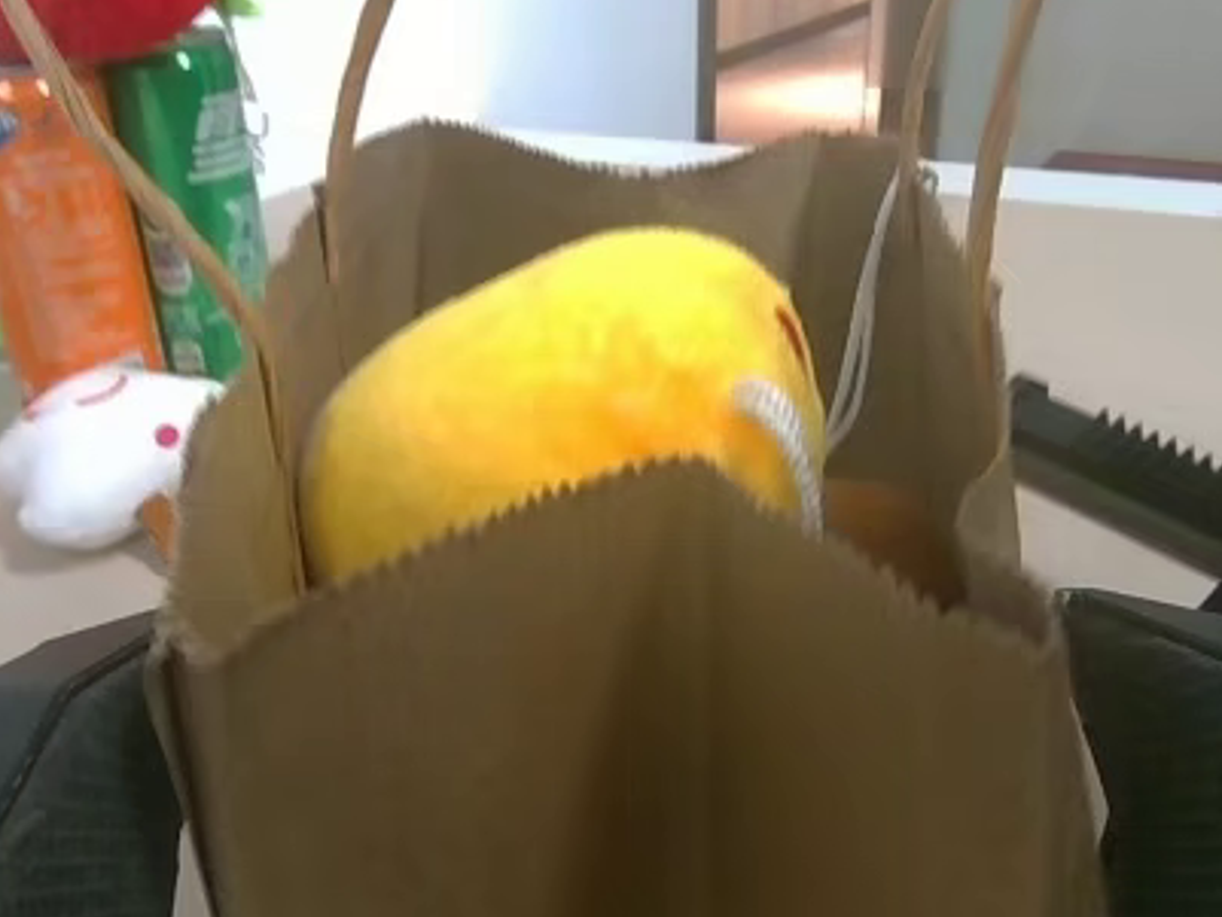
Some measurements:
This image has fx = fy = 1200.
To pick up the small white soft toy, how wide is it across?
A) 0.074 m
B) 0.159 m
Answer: A) 0.074 m
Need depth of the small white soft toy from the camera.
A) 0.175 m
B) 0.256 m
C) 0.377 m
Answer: C) 0.377 m
